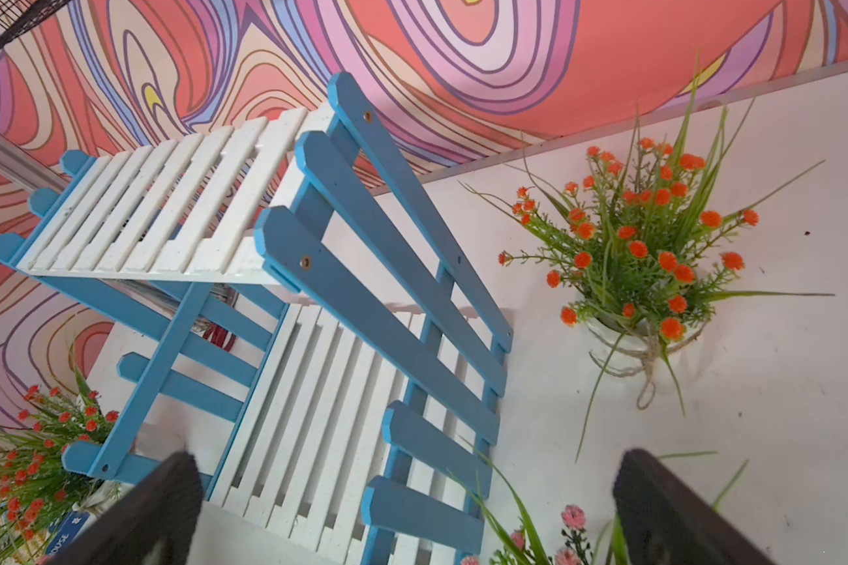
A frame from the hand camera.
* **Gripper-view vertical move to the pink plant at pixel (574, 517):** down
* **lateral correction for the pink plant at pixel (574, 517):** 78 mm to the right
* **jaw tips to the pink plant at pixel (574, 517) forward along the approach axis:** 69 mm
